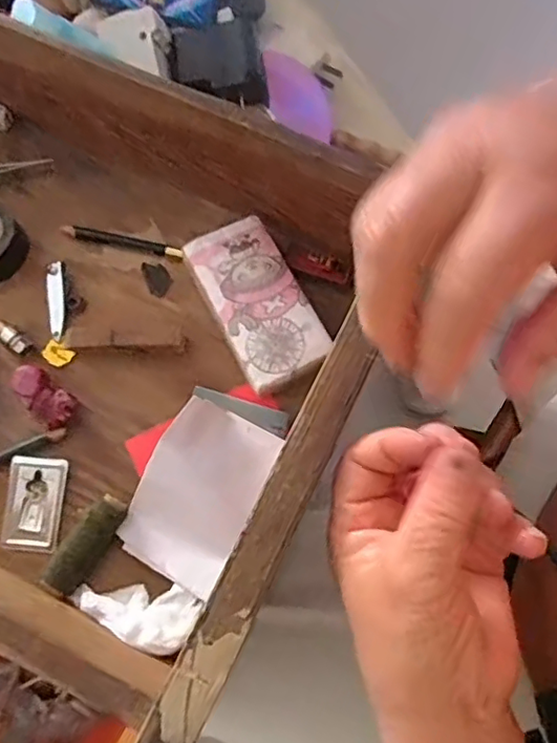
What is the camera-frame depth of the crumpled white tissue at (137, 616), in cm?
32.1
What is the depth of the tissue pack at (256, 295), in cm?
38.1
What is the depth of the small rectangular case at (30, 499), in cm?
34.7
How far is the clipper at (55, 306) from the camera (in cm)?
37.6
